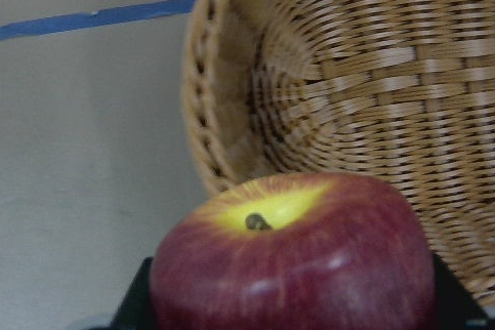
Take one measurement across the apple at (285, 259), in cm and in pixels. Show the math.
Real size ≈ 7.8 cm
Endpoints: (154, 259), (431, 259)
Size in pixels = 431 - 154 = 277 px
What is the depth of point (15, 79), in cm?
29.2
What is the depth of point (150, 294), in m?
0.126
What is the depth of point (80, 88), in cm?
29.6
